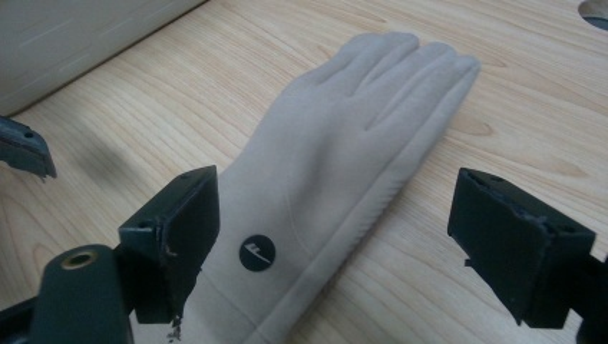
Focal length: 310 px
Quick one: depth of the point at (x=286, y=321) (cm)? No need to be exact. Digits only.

12

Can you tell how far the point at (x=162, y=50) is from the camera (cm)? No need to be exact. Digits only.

26

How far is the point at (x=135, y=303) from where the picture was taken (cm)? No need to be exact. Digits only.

7

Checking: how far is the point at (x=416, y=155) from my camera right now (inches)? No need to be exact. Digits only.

6

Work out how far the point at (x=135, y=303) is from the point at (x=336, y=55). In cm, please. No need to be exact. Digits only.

17

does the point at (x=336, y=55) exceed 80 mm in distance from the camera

Yes

